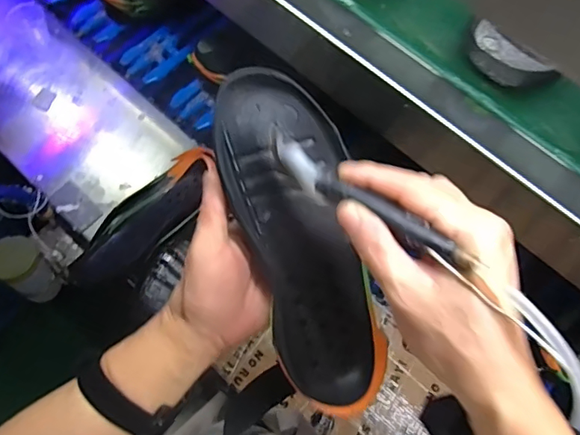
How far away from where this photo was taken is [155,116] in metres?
0.906

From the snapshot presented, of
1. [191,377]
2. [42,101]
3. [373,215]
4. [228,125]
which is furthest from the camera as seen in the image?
[42,101]

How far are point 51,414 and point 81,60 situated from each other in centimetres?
72.8

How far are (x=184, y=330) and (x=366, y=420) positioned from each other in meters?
0.443

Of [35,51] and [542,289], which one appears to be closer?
[542,289]

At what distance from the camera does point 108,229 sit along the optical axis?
29.61 inches

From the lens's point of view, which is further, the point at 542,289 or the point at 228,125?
the point at 542,289

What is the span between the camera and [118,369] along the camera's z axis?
1.209 feet

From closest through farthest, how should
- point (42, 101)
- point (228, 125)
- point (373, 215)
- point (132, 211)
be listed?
point (373, 215) < point (228, 125) < point (132, 211) < point (42, 101)

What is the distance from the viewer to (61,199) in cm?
81.4

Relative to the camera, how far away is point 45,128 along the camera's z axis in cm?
88.0

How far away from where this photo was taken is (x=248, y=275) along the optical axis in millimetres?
387

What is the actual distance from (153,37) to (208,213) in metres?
0.741

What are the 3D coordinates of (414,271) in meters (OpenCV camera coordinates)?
(0.065, 0.028, 0.258)

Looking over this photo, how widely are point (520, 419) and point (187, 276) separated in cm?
22.7

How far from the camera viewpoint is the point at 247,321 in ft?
1.259

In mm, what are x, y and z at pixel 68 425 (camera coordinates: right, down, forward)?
(-161, 151, 358)

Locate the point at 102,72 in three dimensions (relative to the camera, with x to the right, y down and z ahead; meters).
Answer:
(-0.346, -0.268, 0.911)

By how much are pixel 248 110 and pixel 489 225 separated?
188 millimetres

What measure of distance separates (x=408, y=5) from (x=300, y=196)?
22.8 cm

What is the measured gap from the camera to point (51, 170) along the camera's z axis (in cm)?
84.9

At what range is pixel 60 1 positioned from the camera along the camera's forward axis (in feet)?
3.396

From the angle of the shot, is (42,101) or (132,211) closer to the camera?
(132,211)
